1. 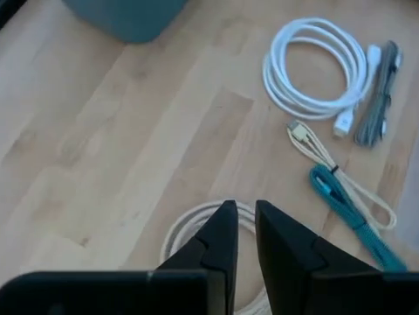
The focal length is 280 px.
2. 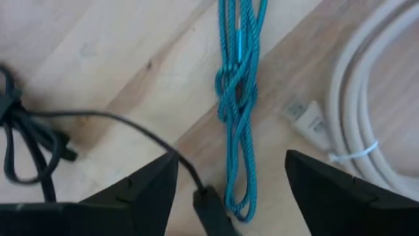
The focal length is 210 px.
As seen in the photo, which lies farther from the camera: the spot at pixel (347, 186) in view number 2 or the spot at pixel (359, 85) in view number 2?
the spot at pixel (359, 85) in view number 2
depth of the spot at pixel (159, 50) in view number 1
roughly 387 millimeters
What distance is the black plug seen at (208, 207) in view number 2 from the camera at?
roughly 131 millimeters
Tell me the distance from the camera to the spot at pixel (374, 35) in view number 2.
roughly 113 millimeters
